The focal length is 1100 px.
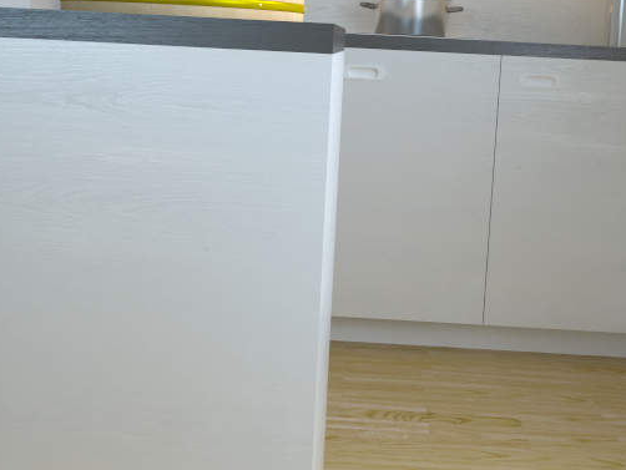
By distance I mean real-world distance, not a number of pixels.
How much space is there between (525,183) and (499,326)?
0.47m

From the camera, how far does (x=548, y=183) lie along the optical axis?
3253 mm

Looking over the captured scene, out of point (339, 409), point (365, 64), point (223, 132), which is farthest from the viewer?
point (365, 64)

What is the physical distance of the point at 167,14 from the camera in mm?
1532

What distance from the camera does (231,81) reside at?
1458 millimetres

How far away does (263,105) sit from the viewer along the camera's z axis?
4.79 feet

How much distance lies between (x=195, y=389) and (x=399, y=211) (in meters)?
1.83

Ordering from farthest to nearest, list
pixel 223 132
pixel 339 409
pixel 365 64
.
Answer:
pixel 365 64 → pixel 339 409 → pixel 223 132

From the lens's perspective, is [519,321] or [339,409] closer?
[339,409]

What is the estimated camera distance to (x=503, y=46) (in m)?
3.19

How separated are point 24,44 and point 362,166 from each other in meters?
1.89

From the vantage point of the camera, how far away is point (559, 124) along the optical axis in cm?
322

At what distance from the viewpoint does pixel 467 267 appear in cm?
331

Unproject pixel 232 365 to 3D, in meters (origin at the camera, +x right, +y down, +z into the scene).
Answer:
(-0.11, 0.18, 1.53)

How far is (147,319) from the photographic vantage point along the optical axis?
1520 millimetres

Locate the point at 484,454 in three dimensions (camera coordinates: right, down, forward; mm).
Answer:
(395, 505, 2564)

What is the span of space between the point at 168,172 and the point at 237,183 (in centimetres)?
9

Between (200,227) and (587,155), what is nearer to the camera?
(200,227)

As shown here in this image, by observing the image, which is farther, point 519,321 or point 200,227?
point 519,321

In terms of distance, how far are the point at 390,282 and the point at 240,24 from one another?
196cm

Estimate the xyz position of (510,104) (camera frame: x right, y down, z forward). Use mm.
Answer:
(581, -385, 3218)

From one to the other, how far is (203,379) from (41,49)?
0.50m

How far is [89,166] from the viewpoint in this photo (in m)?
1.49
